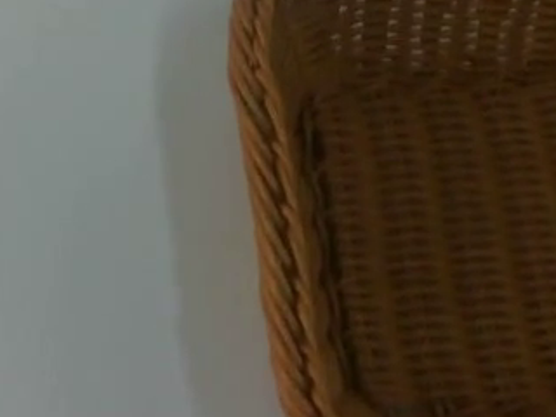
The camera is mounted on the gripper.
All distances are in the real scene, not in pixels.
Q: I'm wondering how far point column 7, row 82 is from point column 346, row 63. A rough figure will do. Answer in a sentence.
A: The actual distance between point column 346, row 63 and point column 7, row 82 is close to 127 millimetres.
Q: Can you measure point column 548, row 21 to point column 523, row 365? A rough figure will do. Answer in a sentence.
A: Point column 548, row 21 and point column 523, row 365 sit about 131 millimetres from each other.
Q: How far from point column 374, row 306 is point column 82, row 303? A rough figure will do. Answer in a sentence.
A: From point column 82, row 303 to point column 374, row 306 it is 103 millimetres.
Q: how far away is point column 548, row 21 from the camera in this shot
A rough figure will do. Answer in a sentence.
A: From where the picture was taken, point column 548, row 21 is about 408 millimetres away.
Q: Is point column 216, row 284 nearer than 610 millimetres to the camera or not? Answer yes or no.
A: yes
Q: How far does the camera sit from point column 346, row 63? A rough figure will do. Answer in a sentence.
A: The photo places point column 346, row 63 at a depth of 406 millimetres.
